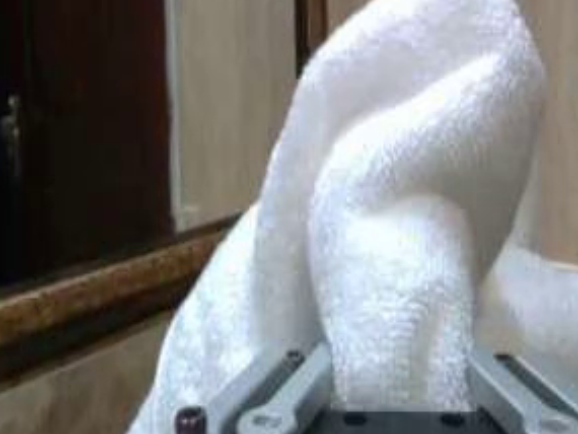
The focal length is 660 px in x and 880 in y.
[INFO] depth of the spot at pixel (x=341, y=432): 137 mm
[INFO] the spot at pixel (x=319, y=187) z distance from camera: 182 mm
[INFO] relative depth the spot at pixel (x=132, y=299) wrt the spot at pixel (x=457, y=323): 362 mm
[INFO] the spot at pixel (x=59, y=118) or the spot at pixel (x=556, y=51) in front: The spot at pixel (x=556, y=51)
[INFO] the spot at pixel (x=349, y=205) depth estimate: 173 mm
